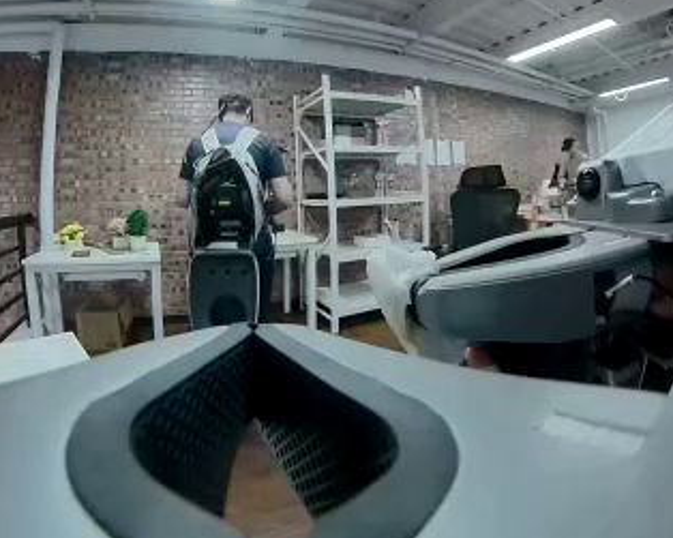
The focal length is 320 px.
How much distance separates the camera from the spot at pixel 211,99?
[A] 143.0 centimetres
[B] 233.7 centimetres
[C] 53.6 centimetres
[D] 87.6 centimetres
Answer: [B] 233.7 centimetres
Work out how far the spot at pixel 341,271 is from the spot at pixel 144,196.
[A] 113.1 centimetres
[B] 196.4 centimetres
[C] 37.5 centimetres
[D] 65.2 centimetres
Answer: [B] 196.4 centimetres
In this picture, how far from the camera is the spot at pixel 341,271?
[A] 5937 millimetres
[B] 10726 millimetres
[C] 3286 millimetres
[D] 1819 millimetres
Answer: [C] 3286 millimetres
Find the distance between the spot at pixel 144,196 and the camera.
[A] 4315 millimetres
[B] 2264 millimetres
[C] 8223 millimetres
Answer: [B] 2264 millimetres
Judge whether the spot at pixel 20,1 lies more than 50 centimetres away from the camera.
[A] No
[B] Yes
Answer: [B] Yes
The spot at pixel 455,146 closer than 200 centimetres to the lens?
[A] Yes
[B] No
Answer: [B] No
